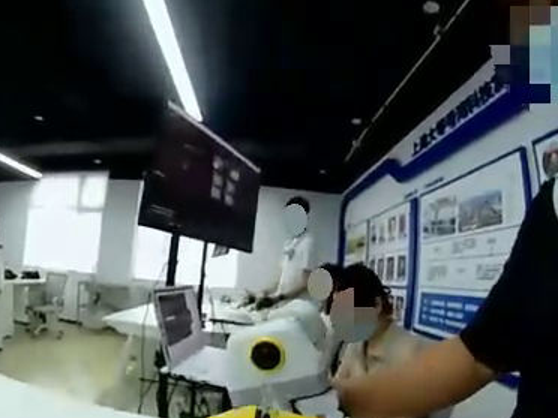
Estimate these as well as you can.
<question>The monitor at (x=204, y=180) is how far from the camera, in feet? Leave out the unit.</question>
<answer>3.1</answer>
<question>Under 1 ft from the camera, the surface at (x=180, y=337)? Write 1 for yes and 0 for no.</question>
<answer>0</answer>
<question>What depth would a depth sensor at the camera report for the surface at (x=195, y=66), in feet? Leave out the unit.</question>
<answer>8.3</answer>
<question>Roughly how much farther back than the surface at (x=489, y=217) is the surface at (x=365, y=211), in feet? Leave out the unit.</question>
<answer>7.5</answer>
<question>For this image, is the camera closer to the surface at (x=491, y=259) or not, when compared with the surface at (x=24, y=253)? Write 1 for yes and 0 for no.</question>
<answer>1</answer>
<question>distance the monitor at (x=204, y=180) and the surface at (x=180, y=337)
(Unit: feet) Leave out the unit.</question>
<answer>1.6</answer>
